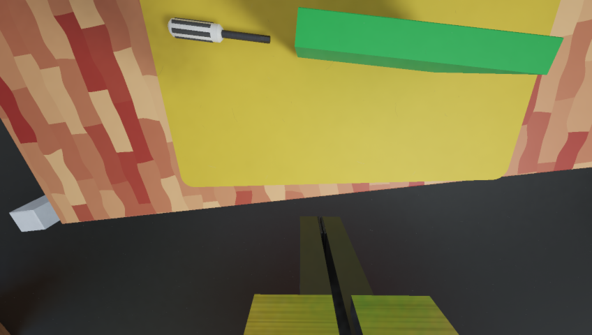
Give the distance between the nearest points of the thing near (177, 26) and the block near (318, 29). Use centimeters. 3.1 cm
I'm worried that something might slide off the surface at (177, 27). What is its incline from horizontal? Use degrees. 7 deg
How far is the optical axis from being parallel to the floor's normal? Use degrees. 22 deg
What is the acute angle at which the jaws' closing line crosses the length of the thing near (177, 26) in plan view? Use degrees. 7 deg
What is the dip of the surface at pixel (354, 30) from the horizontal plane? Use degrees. 0 deg
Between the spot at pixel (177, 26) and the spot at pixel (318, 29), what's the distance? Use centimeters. 18.2 cm
